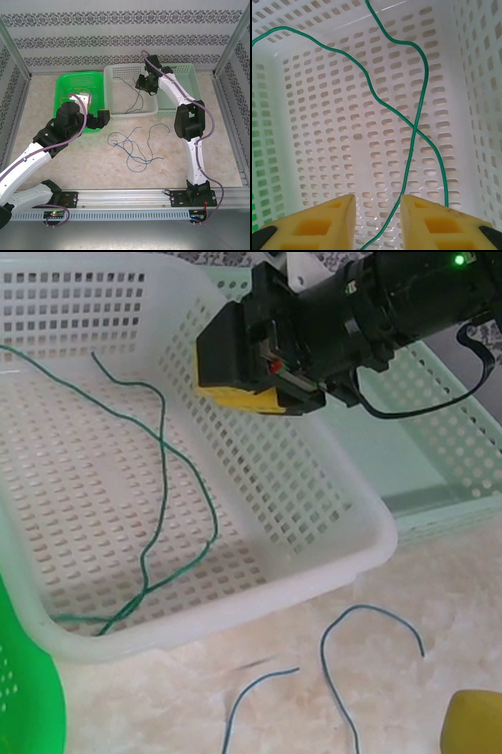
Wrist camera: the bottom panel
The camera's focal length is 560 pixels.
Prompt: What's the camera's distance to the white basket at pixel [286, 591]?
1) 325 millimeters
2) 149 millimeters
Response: 1

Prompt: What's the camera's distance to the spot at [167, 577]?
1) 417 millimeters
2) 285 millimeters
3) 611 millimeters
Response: 1

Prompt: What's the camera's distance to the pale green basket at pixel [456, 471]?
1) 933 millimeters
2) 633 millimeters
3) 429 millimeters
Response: 2

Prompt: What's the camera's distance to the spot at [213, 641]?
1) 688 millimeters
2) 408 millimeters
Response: 2

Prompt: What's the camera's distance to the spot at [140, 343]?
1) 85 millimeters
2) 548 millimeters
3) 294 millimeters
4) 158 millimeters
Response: 2

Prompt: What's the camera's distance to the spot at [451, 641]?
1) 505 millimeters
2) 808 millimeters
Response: 1

